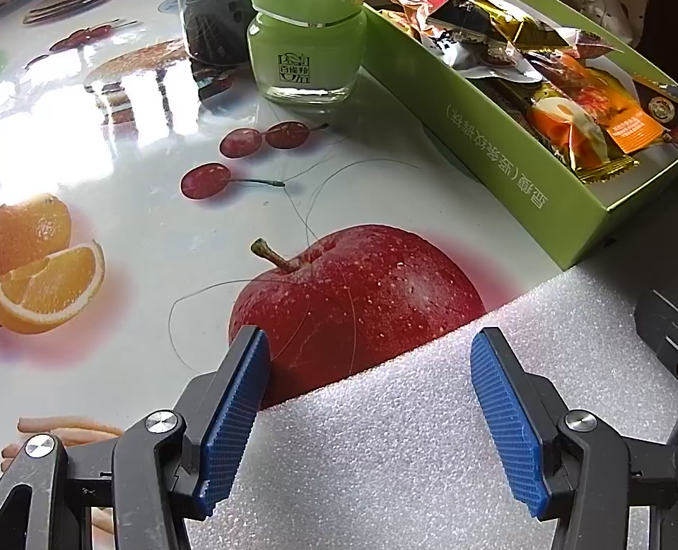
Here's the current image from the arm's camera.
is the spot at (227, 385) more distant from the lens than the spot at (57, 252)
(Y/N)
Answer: N
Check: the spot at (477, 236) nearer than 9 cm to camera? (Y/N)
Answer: N
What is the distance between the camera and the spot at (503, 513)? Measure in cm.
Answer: 10.0 cm
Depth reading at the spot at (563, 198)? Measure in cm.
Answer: 13.5 cm
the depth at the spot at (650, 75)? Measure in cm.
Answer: 18.9 cm
